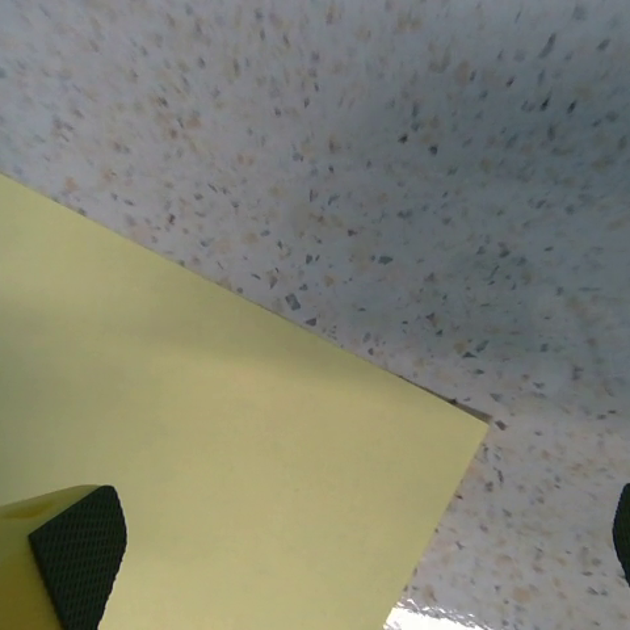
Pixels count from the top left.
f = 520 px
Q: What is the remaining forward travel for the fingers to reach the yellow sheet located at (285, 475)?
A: Approx. 43 millimetres.
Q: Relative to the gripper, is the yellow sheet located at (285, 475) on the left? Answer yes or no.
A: yes
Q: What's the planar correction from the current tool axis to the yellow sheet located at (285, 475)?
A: Left: 23 millimetres, then down: 32 millimetres.
